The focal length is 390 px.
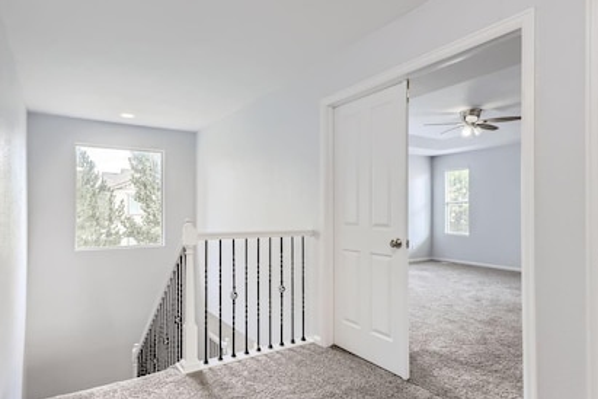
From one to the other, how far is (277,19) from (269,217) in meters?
2.09

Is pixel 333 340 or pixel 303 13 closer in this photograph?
pixel 303 13

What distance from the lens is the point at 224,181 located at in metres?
5.19

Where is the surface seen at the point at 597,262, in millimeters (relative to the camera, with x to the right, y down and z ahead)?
(1192, 256, 1591)

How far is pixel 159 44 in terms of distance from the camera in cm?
290

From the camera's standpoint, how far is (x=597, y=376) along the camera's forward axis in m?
1.57

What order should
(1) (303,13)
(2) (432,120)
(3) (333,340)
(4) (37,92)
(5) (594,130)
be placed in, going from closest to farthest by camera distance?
1. (5) (594,130)
2. (1) (303,13)
3. (3) (333,340)
4. (4) (37,92)
5. (2) (432,120)

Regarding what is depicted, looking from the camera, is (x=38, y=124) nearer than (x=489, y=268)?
Yes

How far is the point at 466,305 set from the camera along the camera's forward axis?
4.77m

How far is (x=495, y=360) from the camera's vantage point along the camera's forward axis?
2979 millimetres

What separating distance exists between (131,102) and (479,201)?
23.1ft

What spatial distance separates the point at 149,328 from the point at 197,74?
12.9 feet

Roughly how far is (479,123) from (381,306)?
11.1 ft

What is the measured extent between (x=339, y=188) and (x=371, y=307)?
94 cm

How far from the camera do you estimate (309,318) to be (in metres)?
3.39

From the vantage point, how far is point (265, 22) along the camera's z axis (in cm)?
261

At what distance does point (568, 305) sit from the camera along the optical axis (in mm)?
1683

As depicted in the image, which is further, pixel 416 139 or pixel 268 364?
pixel 416 139

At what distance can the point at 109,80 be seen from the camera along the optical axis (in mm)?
3689

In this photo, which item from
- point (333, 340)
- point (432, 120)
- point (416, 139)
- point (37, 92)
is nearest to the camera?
point (333, 340)

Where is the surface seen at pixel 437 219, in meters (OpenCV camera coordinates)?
(3.24, 0.48, 9.31)

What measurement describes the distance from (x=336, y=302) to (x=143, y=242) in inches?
148

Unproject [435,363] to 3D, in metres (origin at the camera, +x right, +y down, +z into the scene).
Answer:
(1.00, 1.21, 2.88)
